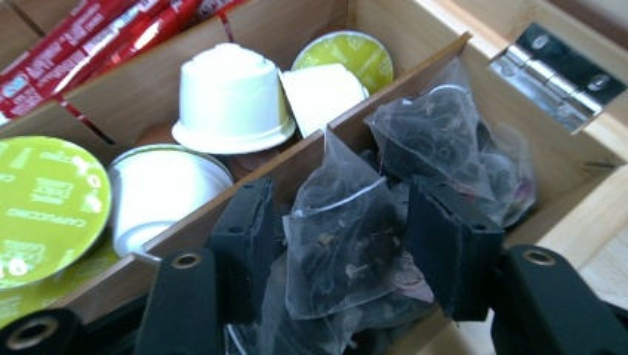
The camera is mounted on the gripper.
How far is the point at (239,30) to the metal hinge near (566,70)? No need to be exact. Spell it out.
Thirteen centimetres
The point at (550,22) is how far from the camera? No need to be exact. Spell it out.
Eleven centimetres
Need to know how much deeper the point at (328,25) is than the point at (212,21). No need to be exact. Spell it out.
Four centimetres
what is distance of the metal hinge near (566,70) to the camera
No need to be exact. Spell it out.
Eleven centimetres
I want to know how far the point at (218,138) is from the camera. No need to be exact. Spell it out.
Twelve centimetres
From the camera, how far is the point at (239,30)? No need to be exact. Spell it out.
Fourteen centimetres
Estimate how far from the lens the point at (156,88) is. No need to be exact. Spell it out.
Fourteen centimetres
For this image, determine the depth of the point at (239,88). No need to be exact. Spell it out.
Twelve centimetres
